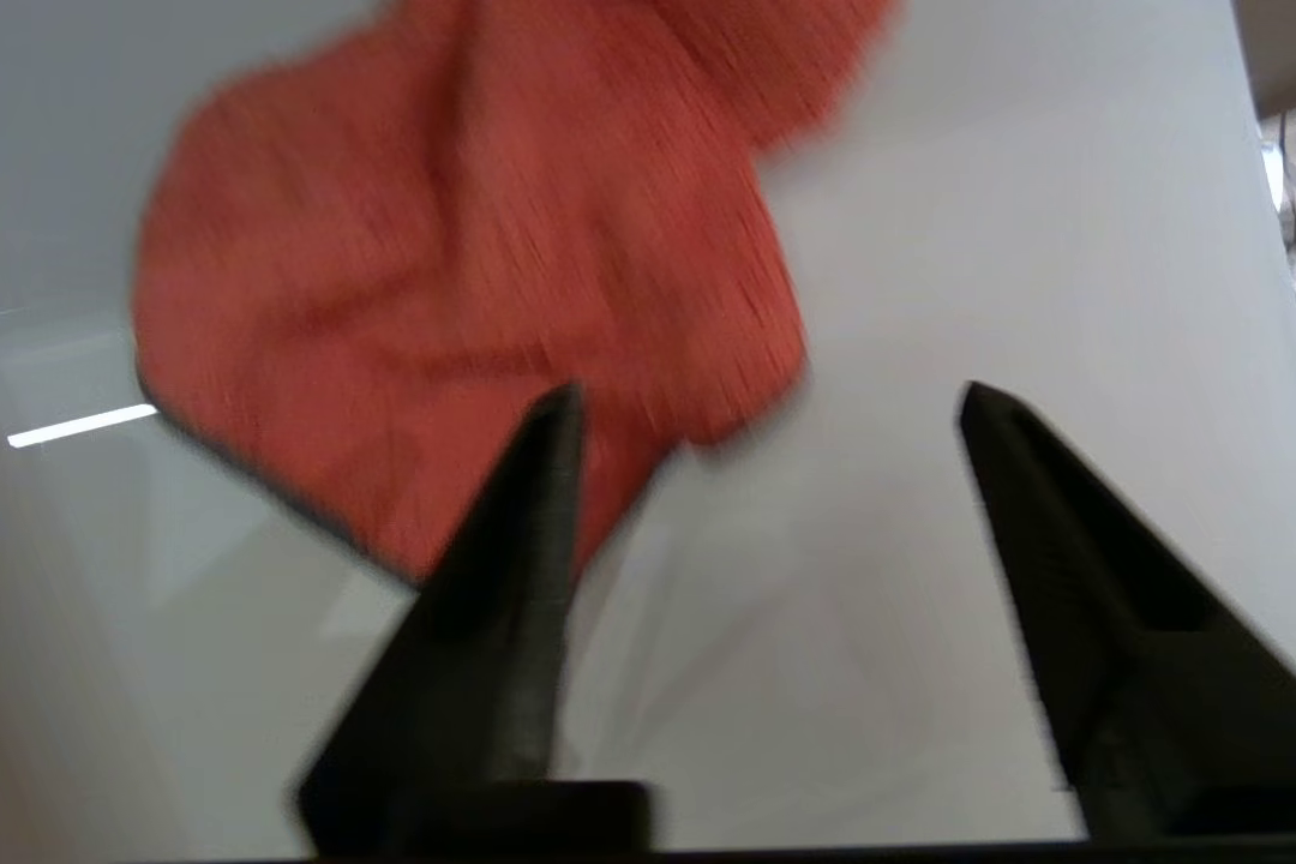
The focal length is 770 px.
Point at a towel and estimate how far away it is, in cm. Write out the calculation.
Location: (469, 263)
Opposite edges: (133, 291), (792, 291)
Size in the image = 792 - 133 = 659 px
Real size: about 13.4 cm
Distance = focal length * real size / size in the image = 770 * 13.4 / 659 = 15.7 cm
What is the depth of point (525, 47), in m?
0.147
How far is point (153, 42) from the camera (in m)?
0.160
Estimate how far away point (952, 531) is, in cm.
22.4
